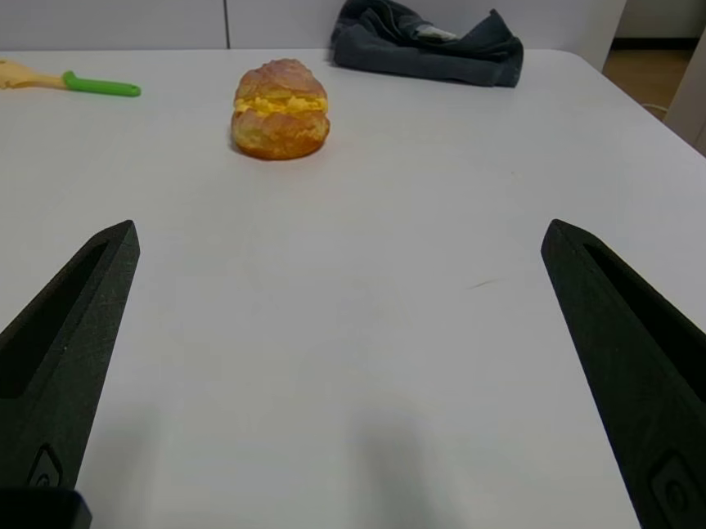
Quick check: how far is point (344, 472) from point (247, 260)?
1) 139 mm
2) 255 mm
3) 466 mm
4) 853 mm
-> 1
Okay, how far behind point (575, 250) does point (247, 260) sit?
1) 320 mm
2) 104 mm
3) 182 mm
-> 3
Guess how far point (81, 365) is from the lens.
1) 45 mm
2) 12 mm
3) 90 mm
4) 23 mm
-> 3
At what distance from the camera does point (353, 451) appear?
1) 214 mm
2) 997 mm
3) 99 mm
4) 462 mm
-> 1
